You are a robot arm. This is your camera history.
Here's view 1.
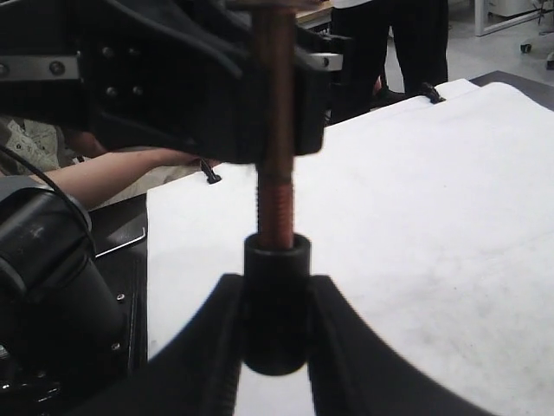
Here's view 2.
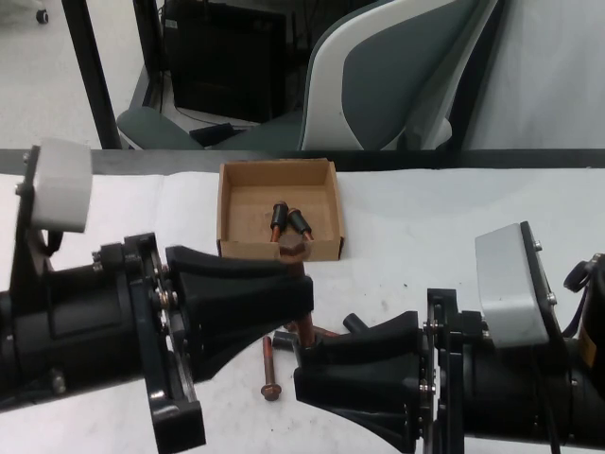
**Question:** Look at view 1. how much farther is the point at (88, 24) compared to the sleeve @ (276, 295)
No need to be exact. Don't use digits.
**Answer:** three centimetres

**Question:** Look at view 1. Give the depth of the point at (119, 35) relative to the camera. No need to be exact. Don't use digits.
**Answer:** thirteen centimetres

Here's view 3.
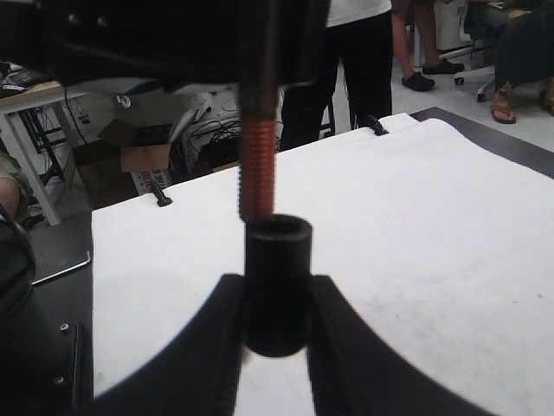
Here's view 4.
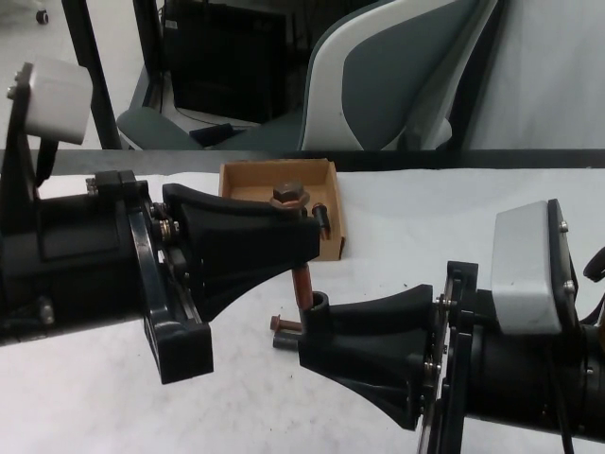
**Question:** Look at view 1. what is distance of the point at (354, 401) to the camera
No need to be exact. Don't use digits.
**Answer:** six centimetres

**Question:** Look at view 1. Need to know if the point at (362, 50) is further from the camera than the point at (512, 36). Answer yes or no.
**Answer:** no

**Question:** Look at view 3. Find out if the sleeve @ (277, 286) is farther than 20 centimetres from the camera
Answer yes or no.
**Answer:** no

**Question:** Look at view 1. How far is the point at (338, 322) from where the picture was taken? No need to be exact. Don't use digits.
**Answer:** nine centimetres

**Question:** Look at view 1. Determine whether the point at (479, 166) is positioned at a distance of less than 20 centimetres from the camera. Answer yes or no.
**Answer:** no

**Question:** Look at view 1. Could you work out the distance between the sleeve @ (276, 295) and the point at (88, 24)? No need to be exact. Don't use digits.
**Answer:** ten centimetres

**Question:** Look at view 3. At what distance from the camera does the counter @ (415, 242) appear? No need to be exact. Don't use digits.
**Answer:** fifty centimetres

